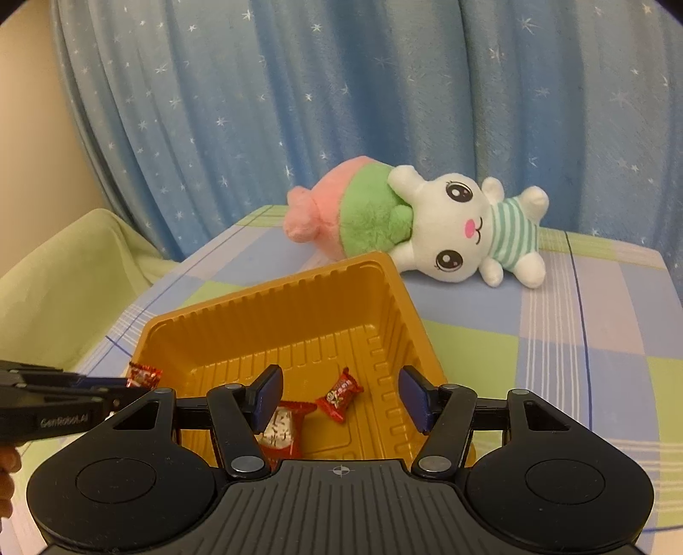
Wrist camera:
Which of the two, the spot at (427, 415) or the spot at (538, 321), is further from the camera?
spot at (538, 321)
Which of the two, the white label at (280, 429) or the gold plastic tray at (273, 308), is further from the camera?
gold plastic tray
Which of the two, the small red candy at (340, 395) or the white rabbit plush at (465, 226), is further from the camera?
white rabbit plush
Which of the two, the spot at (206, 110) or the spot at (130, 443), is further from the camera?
spot at (206, 110)
